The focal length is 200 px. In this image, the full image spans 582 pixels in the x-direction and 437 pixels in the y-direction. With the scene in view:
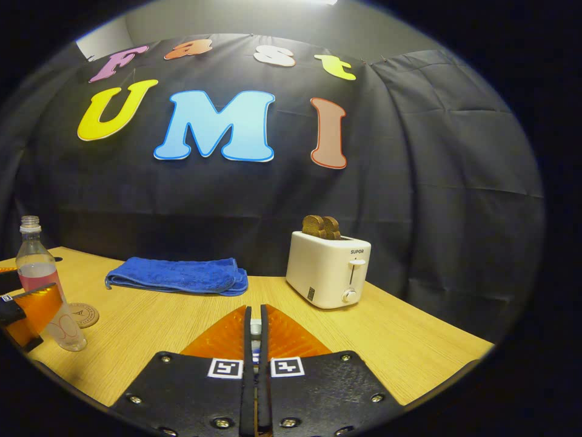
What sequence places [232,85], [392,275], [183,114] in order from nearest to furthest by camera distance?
[183,114] < [232,85] < [392,275]

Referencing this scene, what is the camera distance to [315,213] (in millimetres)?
613

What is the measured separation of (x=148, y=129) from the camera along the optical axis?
417mm

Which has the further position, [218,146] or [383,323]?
[218,146]

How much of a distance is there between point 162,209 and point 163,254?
6.04 inches

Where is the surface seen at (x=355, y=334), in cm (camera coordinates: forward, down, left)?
(27.4, 22.6, -12.7)

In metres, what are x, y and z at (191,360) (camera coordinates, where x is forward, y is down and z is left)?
(0.052, 0.069, 0.038)

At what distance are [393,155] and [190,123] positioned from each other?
2.392ft

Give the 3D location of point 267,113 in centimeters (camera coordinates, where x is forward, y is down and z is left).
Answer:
(54.4, -38.6, 5.9)

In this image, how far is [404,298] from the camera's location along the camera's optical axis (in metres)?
0.556

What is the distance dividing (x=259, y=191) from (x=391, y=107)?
747mm

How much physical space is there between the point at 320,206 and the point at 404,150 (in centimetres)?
45.3

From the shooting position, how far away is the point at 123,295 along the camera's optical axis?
0.261 m

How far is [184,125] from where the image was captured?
0.460m

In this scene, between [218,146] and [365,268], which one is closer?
[365,268]

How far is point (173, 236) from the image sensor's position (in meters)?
0.481

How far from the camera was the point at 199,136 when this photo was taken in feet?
1.568

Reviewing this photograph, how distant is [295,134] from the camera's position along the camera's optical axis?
57.6 centimetres

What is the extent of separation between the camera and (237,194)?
20.78 inches

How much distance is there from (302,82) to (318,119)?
213 mm

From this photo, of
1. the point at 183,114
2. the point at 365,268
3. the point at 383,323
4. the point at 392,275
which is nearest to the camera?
the point at 383,323

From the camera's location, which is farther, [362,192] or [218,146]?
[362,192]

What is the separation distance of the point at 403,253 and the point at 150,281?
774mm
